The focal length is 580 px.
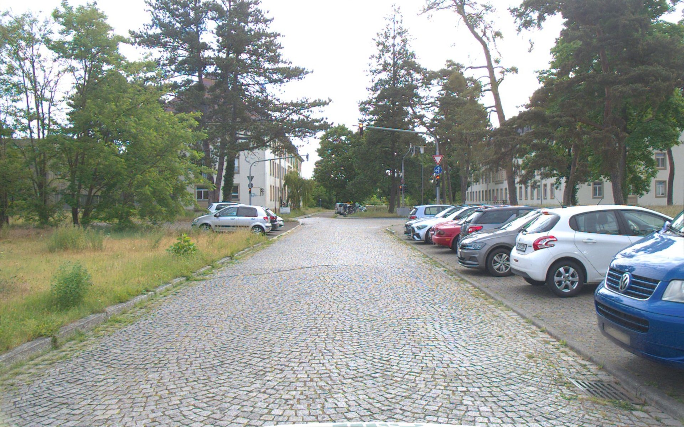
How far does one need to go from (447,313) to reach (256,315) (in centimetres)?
267

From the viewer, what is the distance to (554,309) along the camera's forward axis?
866cm

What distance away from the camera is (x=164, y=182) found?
2461cm

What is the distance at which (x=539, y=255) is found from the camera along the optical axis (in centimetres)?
994

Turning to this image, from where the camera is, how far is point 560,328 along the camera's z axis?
7.41m

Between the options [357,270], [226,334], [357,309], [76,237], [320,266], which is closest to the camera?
[226,334]

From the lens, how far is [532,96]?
29.8 m

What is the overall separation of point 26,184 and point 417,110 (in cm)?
5424

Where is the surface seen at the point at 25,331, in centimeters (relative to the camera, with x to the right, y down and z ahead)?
(-372, 134, 665)

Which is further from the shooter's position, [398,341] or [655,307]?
[398,341]

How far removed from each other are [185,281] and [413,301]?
5.32 m

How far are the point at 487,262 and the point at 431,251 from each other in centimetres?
631

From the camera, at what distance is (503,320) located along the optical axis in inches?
313

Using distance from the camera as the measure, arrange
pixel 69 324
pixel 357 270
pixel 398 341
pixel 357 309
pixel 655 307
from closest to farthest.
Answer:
1. pixel 655 307
2. pixel 398 341
3. pixel 69 324
4. pixel 357 309
5. pixel 357 270

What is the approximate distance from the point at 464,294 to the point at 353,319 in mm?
3416

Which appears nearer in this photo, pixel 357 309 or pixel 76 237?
pixel 357 309

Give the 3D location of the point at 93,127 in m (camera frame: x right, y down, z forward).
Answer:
(-10.95, -3.40, 24.82)

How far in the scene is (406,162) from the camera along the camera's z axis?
6751cm

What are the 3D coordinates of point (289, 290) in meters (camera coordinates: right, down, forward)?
(-1.03, 1.36, 10.18)

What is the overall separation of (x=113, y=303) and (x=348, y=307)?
3541 mm

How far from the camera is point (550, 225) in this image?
10.0 m

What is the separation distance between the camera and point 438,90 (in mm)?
66516

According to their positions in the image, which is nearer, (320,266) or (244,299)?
(244,299)
